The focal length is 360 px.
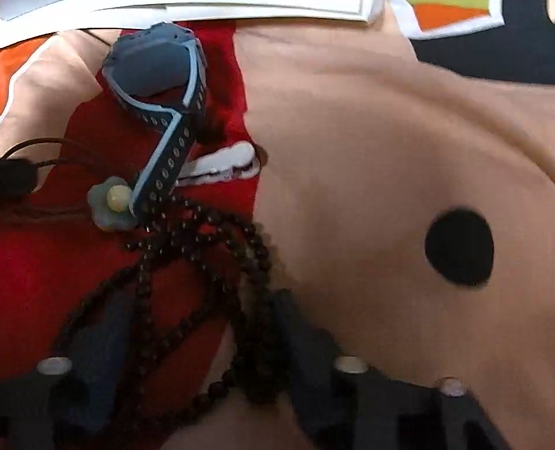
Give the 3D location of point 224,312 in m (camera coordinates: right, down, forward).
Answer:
(-0.017, 0.030, 0.118)

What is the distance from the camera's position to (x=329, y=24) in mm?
178

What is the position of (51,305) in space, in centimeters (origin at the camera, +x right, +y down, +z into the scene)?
(-7.5, 2.9, 10.1)

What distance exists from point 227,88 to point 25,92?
0.146 meters

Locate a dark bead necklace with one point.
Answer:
(201,233)

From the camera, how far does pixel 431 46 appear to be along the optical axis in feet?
0.542

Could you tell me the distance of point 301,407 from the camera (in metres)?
0.079

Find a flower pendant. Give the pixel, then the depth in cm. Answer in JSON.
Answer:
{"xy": [110, 204], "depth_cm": 13.3}

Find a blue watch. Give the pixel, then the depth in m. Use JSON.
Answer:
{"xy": [155, 72], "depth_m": 0.173}

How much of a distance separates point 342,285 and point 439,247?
3.3 cm

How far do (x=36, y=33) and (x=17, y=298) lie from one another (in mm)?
228

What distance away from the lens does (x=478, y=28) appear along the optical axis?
160mm

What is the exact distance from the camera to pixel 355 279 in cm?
10.6

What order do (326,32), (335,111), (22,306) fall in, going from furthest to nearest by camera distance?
(326,32)
(335,111)
(22,306)

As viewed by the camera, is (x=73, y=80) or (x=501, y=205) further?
(x=73, y=80)

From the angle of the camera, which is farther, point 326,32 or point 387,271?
point 326,32

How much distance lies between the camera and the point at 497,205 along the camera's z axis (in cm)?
11.2

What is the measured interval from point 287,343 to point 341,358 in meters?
0.015

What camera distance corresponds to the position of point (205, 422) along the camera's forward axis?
9.1 centimetres

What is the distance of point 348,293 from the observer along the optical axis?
10.4 cm
